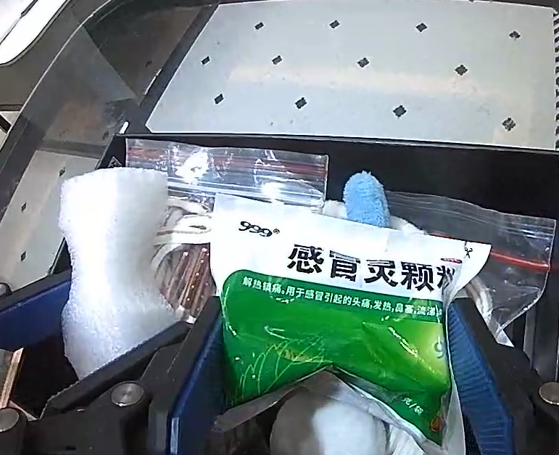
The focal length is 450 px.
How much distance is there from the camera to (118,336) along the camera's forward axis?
0.123 meters

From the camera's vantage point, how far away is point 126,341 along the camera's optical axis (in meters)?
0.123

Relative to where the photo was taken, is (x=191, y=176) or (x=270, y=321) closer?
(x=270, y=321)

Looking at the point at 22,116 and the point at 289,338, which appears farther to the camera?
the point at 22,116

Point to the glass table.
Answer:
[394, 73]

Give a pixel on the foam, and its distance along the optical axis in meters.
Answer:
(112, 247), 0.130 meters

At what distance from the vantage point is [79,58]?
398 mm

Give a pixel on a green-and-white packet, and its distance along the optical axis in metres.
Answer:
(336, 298), 0.112 metres

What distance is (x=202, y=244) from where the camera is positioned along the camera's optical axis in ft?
0.451

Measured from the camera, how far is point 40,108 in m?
0.375

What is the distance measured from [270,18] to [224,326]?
34.1cm

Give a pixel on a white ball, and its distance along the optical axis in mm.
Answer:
(329, 443), 103 mm

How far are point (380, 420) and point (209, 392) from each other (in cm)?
4.5

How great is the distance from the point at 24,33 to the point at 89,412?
87.8cm

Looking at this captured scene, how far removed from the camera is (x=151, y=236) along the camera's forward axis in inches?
5.36

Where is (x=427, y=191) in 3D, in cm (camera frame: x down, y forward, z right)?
(-1.1, 13.6, 4.7)

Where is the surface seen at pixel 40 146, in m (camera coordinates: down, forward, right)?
(-0.070, 0.367, -0.225)

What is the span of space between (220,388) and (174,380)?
0.064 feet

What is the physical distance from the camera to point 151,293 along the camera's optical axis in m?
0.132

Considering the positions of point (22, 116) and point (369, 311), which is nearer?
point (369, 311)

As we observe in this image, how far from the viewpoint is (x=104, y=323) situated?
4.92 inches
